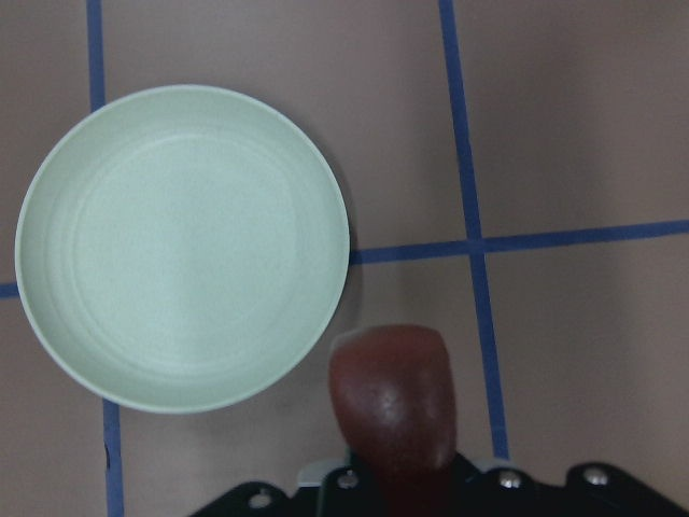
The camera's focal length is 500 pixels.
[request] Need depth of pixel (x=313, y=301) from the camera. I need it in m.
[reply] 0.314
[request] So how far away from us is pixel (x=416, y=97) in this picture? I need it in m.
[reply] 0.336
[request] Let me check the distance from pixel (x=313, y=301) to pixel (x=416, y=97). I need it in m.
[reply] 0.153
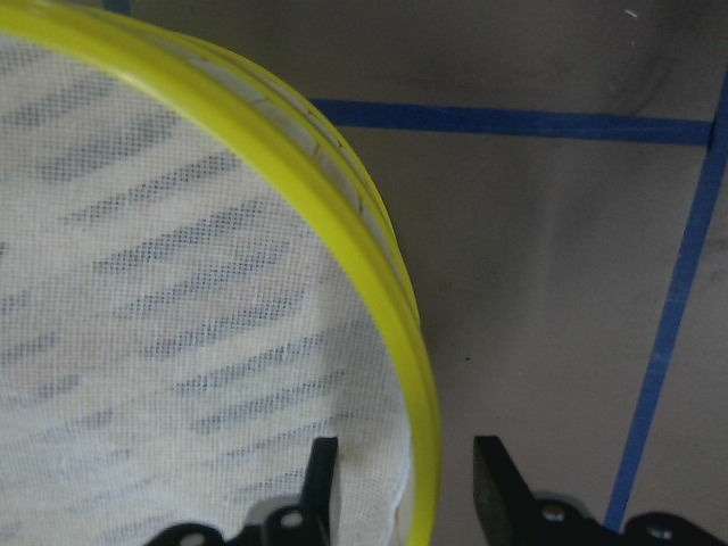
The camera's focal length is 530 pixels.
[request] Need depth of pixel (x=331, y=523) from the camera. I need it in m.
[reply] 0.127
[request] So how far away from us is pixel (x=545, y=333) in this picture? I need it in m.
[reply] 0.246
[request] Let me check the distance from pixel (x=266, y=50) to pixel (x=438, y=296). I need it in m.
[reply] 0.125
